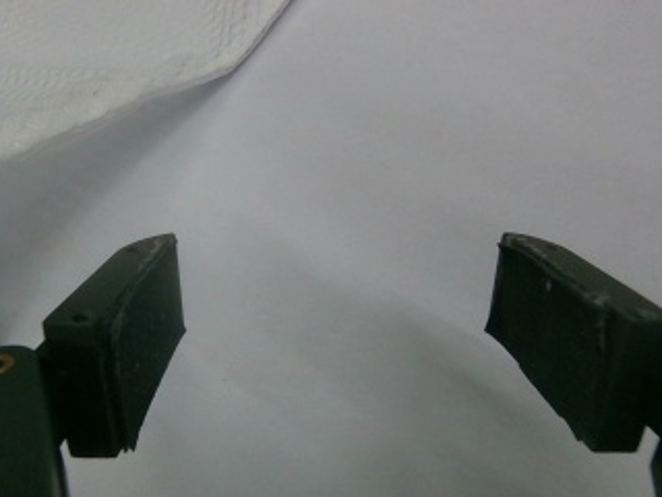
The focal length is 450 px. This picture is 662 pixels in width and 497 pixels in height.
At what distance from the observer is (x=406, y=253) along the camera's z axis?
132 millimetres

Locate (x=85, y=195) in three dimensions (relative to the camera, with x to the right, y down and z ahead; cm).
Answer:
(-8.7, -1.9, 15.5)

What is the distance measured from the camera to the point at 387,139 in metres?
0.155

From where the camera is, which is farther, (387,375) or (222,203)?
(222,203)

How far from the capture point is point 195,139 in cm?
16.1

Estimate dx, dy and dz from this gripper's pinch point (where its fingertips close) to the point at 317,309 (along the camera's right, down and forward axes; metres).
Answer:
(-0.008, 0.009, 0.014)

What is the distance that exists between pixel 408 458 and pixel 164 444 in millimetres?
60

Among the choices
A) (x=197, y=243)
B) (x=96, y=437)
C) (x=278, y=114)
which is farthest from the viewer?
(x=278, y=114)

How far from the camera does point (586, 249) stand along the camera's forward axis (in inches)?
5.12

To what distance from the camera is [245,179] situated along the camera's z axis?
0.150m

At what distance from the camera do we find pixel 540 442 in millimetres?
106

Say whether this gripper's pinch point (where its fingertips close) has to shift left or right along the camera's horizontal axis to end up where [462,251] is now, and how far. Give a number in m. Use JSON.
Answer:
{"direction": "right", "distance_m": 0.034}

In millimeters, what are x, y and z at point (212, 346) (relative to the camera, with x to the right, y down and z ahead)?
(-33, 27, 122)

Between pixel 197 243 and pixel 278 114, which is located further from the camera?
pixel 278 114

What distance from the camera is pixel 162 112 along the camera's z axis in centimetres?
17.1

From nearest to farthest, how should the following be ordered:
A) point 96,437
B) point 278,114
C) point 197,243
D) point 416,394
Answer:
point 96,437 < point 416,394 < point 197,243 < point 278,114

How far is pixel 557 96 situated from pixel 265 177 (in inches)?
4.09

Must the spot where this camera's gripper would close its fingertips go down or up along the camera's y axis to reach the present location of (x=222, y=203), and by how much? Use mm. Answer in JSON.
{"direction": "up", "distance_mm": 23}

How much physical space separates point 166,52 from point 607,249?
0.182m

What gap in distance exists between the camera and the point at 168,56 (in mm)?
189

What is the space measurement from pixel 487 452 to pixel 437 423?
13mm

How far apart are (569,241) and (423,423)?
68 mm

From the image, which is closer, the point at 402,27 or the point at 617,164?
the point at 617,164

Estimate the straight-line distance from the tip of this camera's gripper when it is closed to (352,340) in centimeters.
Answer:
1.9

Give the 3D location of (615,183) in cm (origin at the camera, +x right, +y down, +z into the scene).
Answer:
(8.6, -2.0, 13.9)

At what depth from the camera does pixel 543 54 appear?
0.550 ft

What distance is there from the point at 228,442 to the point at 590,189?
0.126 metres
